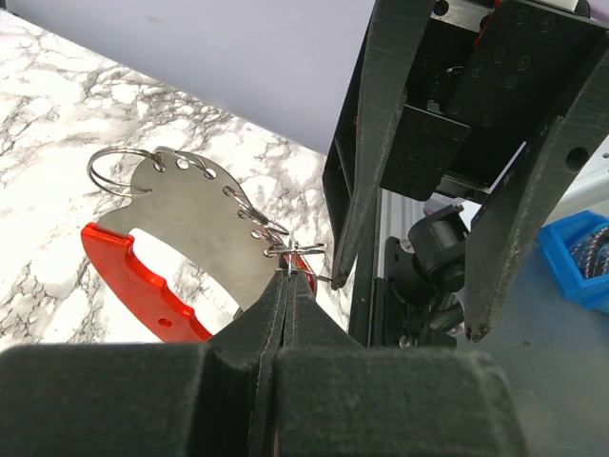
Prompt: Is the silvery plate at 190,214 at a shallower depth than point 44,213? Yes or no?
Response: yes

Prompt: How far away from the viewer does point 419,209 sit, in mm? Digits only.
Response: 699

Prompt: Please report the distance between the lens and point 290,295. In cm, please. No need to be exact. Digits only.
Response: 11

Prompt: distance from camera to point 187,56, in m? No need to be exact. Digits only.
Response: 0.66

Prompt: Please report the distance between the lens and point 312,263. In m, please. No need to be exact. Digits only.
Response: 0.52

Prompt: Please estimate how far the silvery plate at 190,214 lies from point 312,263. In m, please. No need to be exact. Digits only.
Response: 0.38

